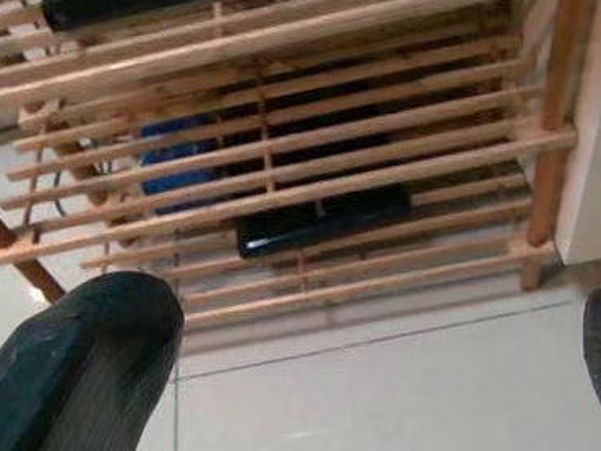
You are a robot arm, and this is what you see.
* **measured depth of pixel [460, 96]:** 0.767 metres.
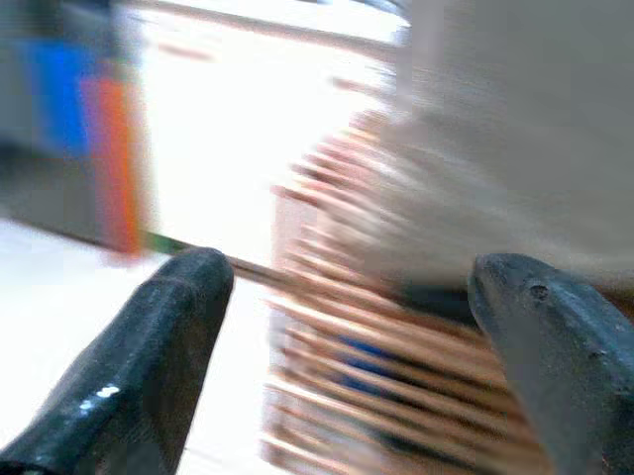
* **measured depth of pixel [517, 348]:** 0.082 metres.
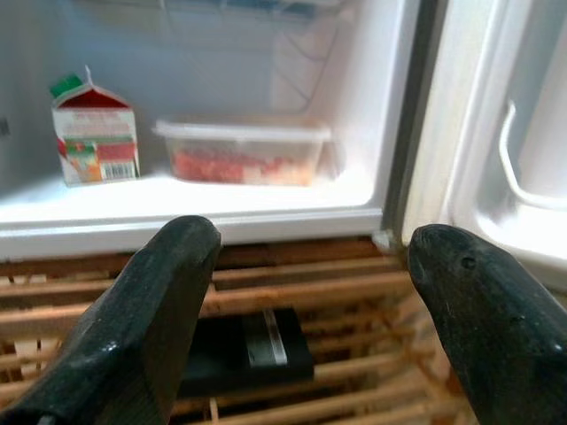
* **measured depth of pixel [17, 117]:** 0.362 metres.
